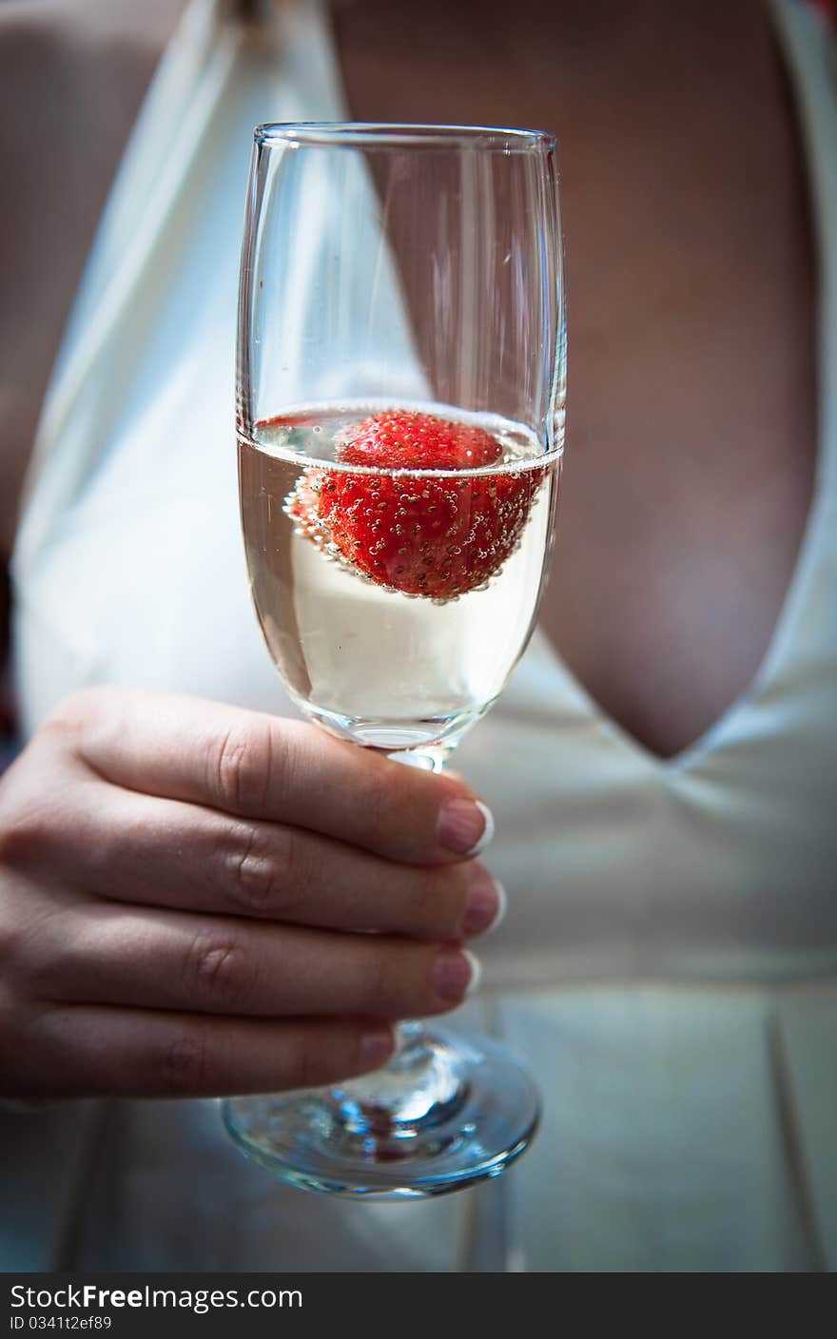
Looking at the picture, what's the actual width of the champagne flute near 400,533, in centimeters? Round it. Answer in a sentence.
In reality, the champagne flute near 400,533 is 5 cm wide.
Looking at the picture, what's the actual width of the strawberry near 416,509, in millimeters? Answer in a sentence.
The real-world width of the strawberry near 416,509 is close to 38 mm.
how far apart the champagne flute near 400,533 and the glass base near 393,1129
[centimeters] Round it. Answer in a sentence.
A straight line from the champagne flute near 400,533 to the glass base near 393,1129 would be 13 cm long.
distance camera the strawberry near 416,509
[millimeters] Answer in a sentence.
The distance from the camera to the strawberry near 416,509 is 311 mm.
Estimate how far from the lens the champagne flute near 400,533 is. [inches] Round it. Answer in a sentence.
The estimated depth of the champagne flute near 400,533 from the camera is 12 in.
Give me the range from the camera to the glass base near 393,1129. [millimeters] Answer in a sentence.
Along the camera's viewing axis, the glass base near 393,1129 is 371 mm out.
